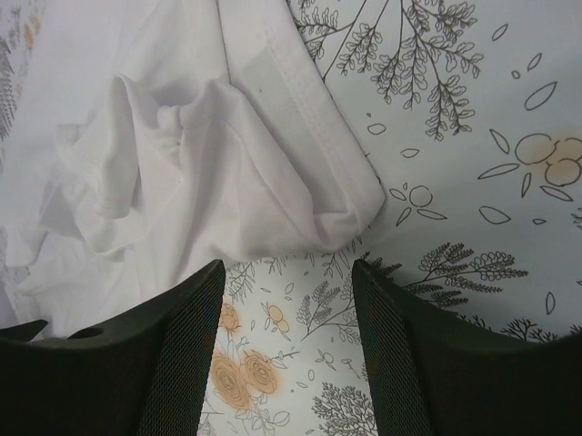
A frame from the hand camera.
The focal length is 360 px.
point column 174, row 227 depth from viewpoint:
19.4 centimetres
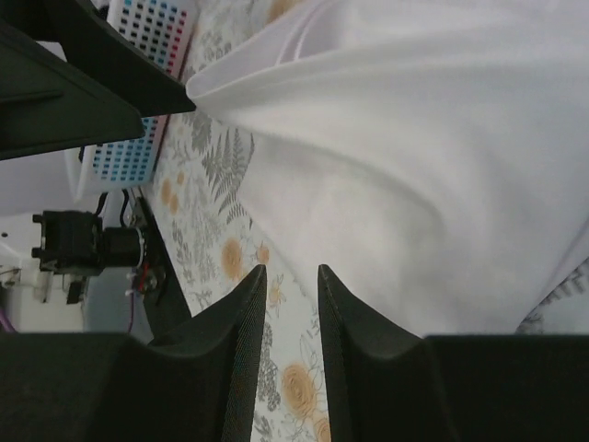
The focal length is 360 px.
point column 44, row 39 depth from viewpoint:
21.1 centimetres
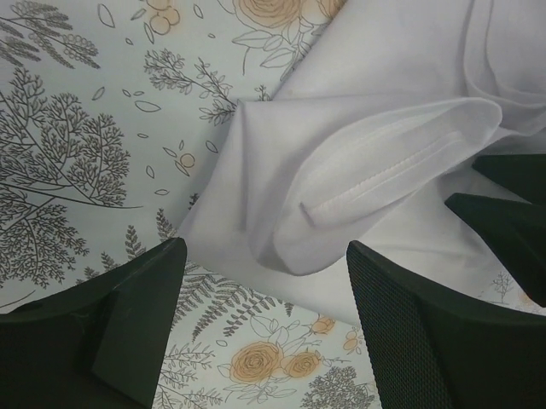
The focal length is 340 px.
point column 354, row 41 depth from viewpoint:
17.1 centimetres
